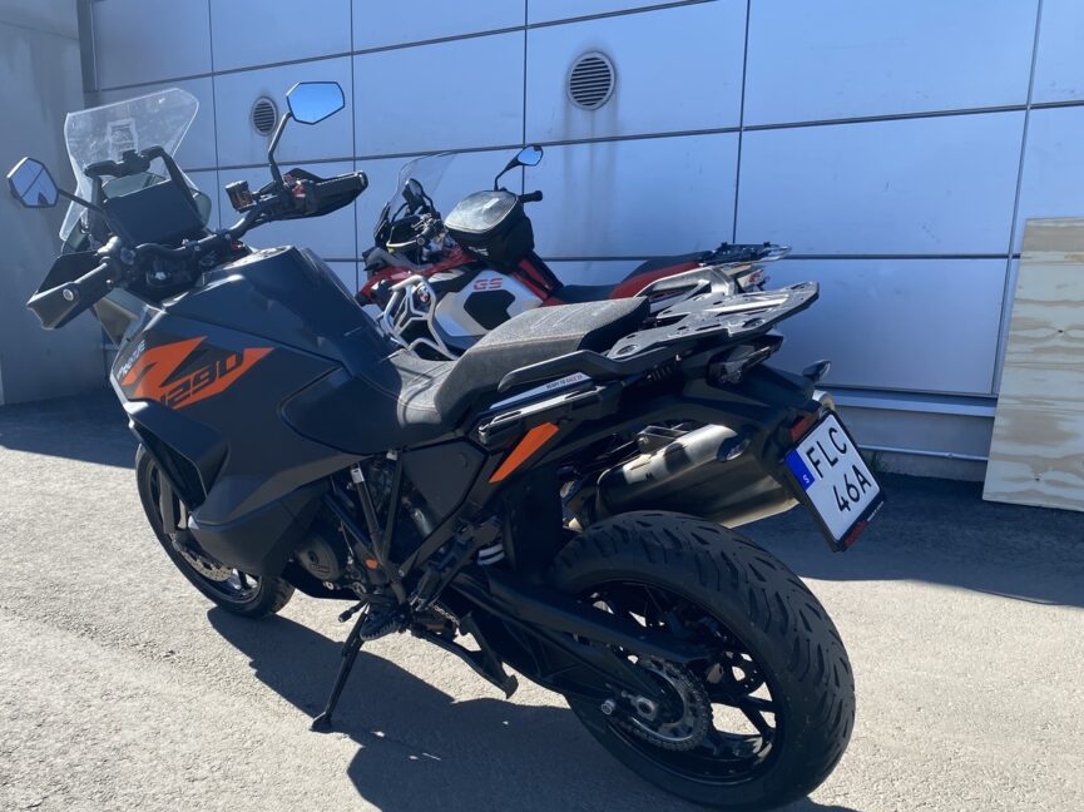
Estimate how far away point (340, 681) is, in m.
2.25
